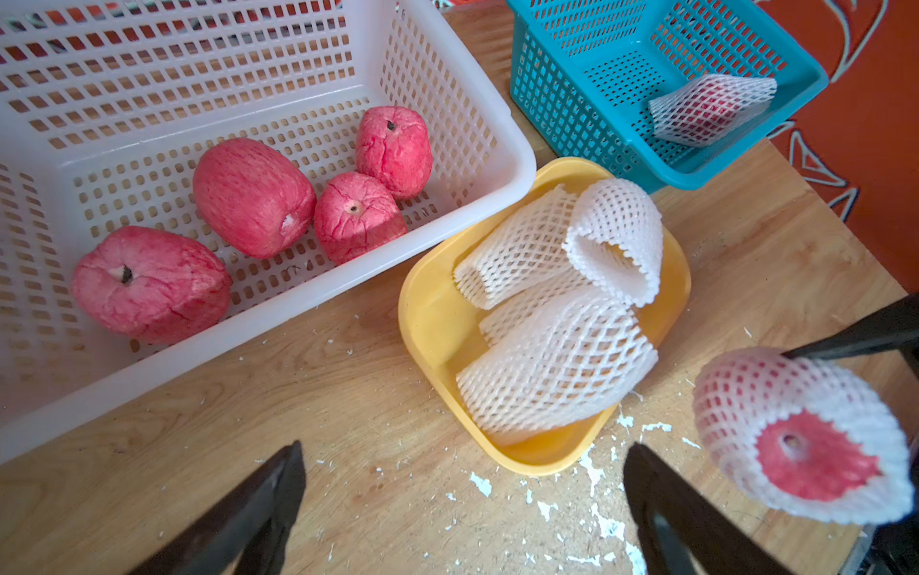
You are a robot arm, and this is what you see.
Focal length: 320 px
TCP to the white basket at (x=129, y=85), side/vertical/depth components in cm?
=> Left by 26.8 centimeters / up by 10.1 centimeters / forward by 23.2 centimeters.
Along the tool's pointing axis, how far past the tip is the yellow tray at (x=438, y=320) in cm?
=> 17.4 centimeters.
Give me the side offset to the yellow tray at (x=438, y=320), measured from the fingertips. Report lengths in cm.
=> Left by 2.3 centimeters.
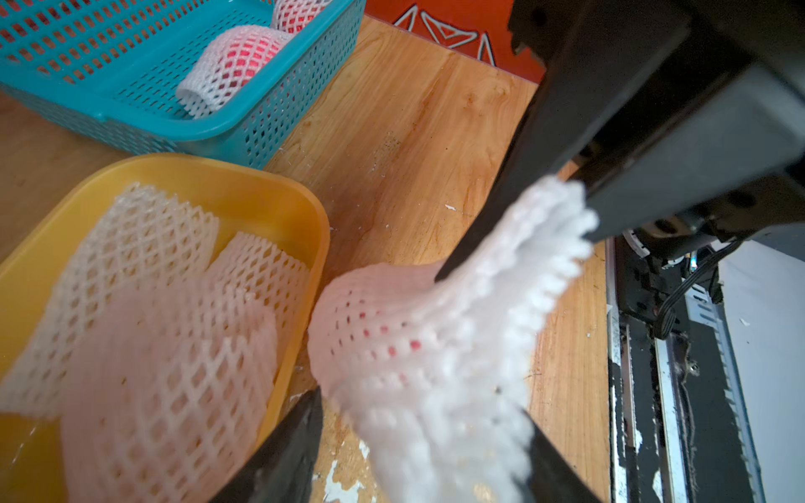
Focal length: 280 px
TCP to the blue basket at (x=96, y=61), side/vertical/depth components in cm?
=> Left by 32.3 centimeters / up by 11.3 centimeters / forward by 27.8 centimeters.
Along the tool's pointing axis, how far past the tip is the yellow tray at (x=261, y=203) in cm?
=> 15.2 centimeters.
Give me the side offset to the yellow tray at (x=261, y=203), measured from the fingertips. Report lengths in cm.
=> Left by 11.7 centimeters.
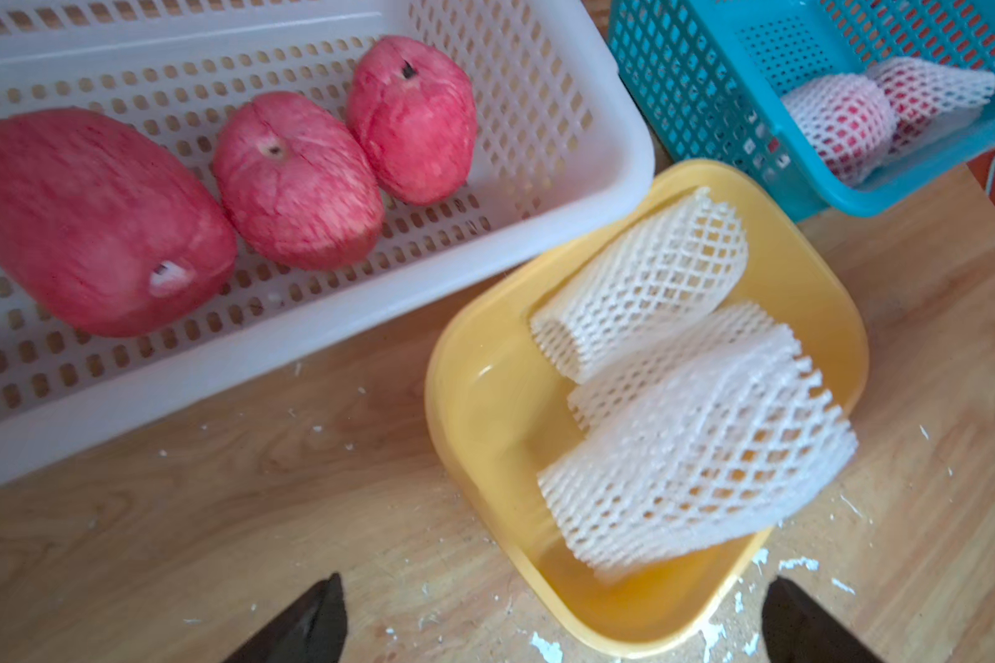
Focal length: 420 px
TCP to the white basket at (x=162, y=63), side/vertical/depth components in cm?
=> Left by 22.2 centimeters / up by 12.2 centimeters / forward by 22.1 centimeters.
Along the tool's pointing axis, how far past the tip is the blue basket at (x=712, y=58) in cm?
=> 24.7 centimeters.
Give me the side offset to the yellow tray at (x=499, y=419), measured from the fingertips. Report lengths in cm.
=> Left by 3.1 centimeters.
